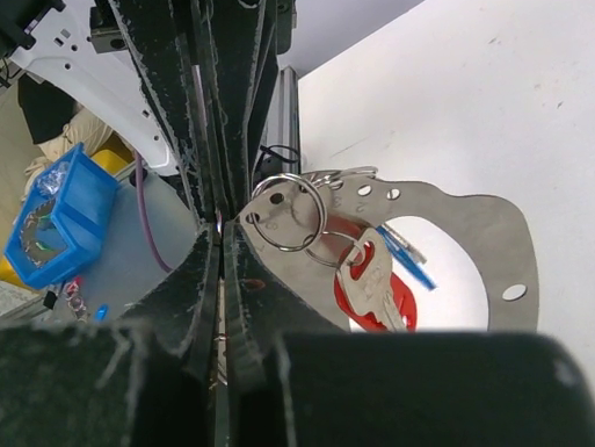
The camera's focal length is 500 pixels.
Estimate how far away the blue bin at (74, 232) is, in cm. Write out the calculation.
Actual size ≈ 25.4 cm
Edges: (35, 287), (91, 161)
Size in pixels = sqrt((91 - 35)^2 + (287 - 161)^2) = 138 px
Distance = focal length * actual size / size in pixels = 500 * 25.4 / 138 = 92.0 cm
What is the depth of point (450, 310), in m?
0.388
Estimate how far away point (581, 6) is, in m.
0.483
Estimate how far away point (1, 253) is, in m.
2.734
